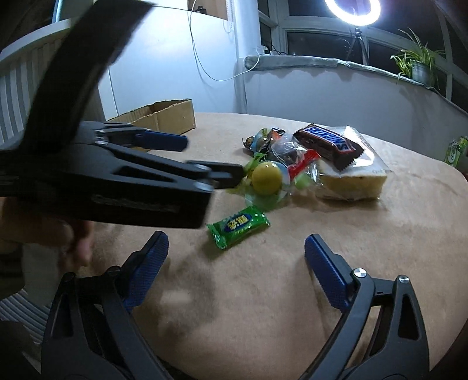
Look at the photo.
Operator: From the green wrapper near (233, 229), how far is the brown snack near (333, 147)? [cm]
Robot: 11.6cm
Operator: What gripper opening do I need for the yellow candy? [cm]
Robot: 2.7cm
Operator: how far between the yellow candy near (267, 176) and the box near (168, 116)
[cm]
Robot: 24.4cm
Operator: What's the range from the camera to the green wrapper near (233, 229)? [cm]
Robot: 13.2cm
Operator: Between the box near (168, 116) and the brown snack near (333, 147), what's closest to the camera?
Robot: the brown snack
